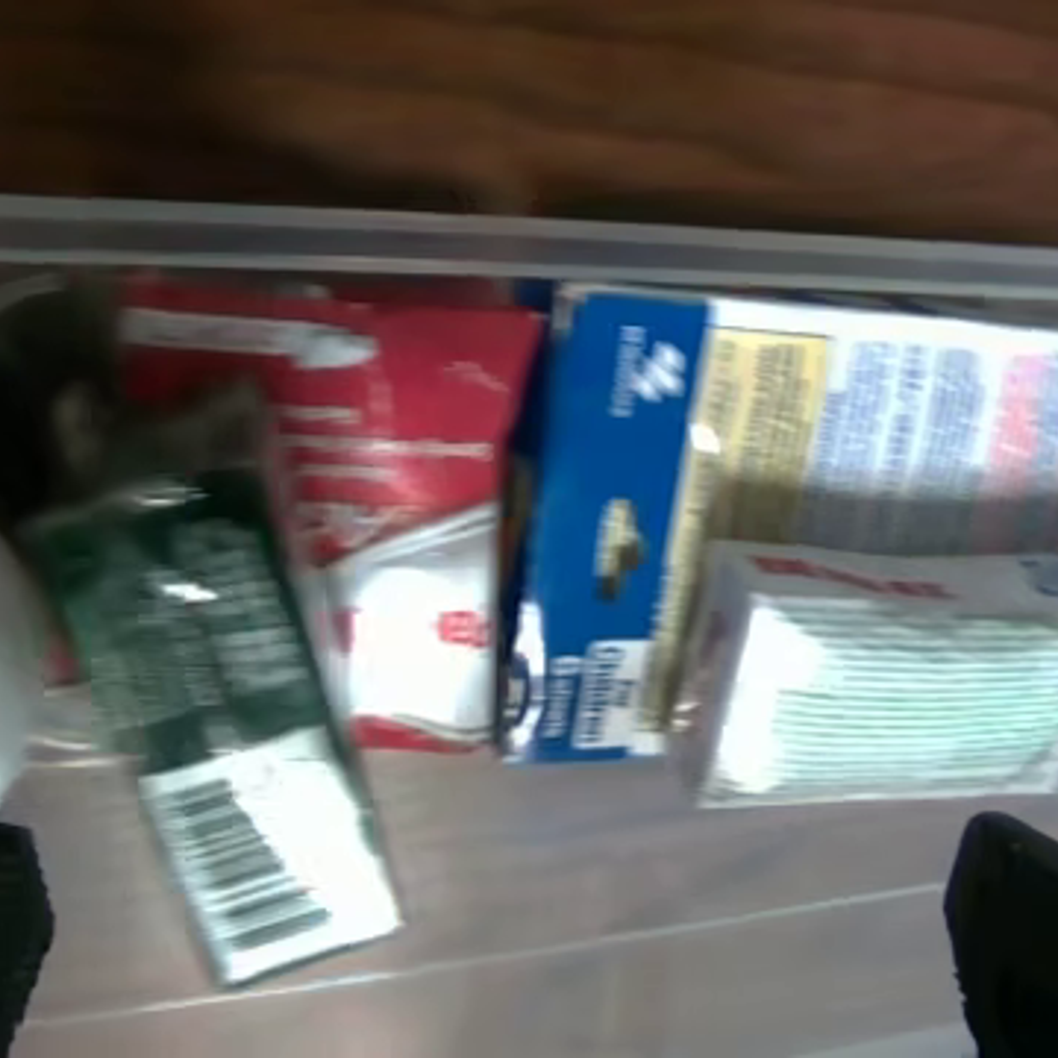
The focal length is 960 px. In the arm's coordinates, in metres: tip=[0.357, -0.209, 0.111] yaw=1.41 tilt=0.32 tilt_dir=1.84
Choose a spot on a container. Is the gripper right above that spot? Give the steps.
Container: pixel (639, 927)
Going straight down, the gripper lands at: (341, 585)
Gap right in the picture ≈ 0.086 m
Gap up in the picture ≈ -0.130 m
Picture right, in the arm's axes = (cos(yaw), sin(yaw)) = (cos(1.41), sin(1.41)) = (0.160, 0.987)
Picture up, in the arm's axes = (-sin(yaw), cos(yaw)) = (-0.987, 0.160)
Move = gap right · picture right + gap up · picture up = 0.086 · (0.160, 0.987) + (-0.130) · (-0.987, 0.160) = (0.142, 0.064) m
Goal = tip + move = (0.357, -0.209) + (0.142, 0.064) = (0.499, -0.145) m
Length of the move = √(0.142² + 0.064²) = 0.156 m
Lined up (within 0.02 m)? 0.156 ≥ 0.02, so no
